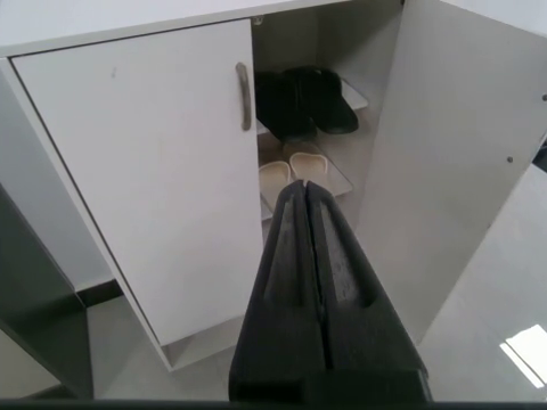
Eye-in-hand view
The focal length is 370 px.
Question: If you measured straight from the surface at x=523, y=257 to the surface at x=130, y=50 with a ruler, what would you get in m? Leave out the unit.
Answer: 1.248

Question: Give an estimate of the distance between the surface at x=442, y=359 and the surface at x=419, y=70. Answer in m. Leave out the unit.
Answer: 0.737

Question: depth from camera for the surface at x=130, y=50
Answer in m. Leave out the unit.
Answer: 0.384

Question: From where this photo was taken, how far away is the surface at x=544, y=259 in m? Leave out the unit.
Answer: 1.164

Question: In the actual world, the surface at x=544, y=259 is how far from the surface at x=136, y=230 in m? Leave out the unit.
Answer: 1.215

Question: Is the distance from the camera to the surface at x=442, y=359 greater than the distance to the surface at x=308, y=29?
Answer: yep

